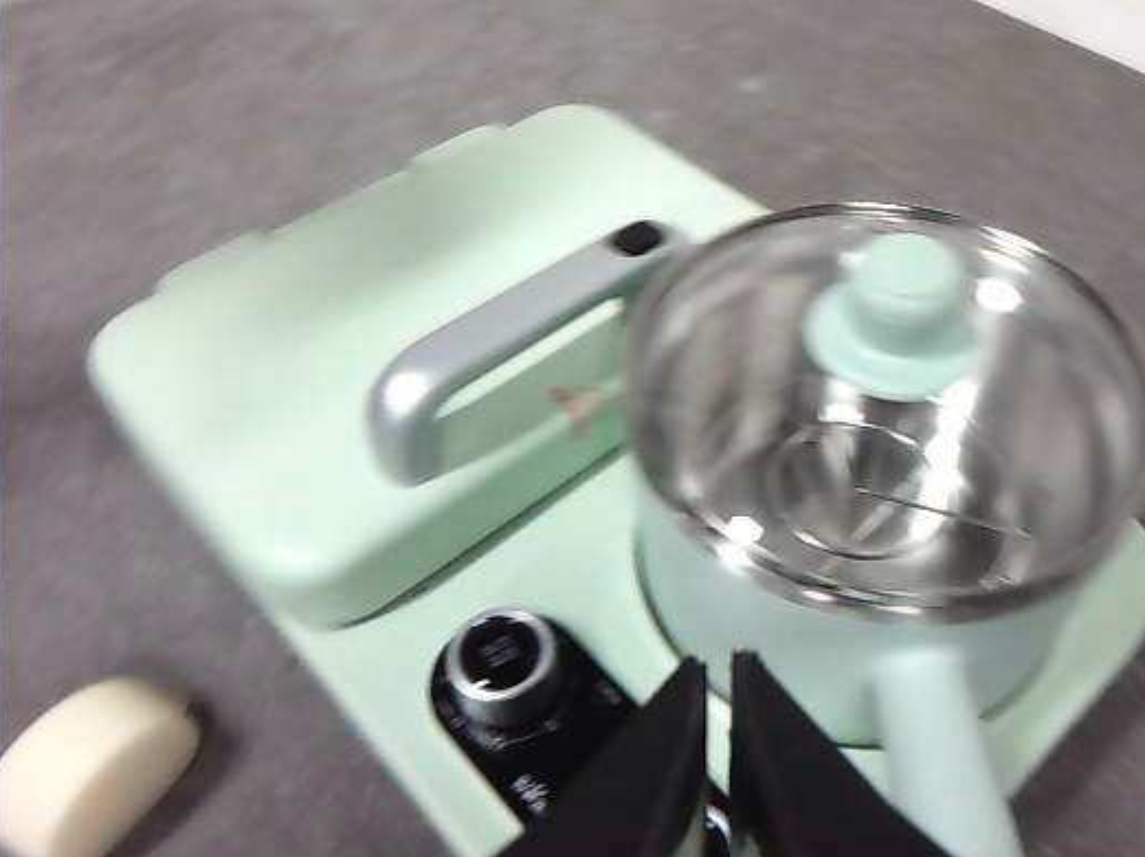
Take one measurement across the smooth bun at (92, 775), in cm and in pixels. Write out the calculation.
True span ≈ 5.0 cm
Edge pixels: (33, 720), (141, 820)
Apparent span = √((141 - 33)² + (820 - 720)²) = 147 px
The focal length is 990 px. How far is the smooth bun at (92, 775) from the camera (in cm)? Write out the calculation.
Distance from the camera = focal length · true span / apparent span = 990 · 5.0 / 147 = 33.7 cm
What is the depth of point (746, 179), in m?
0.602
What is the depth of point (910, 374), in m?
0.270
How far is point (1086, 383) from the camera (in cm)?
30.2
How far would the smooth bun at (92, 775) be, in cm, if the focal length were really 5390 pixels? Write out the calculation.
Distance from the camera = focal length · true span / apparent span = 5390 · 5.0 / 147 = 183.3 cm
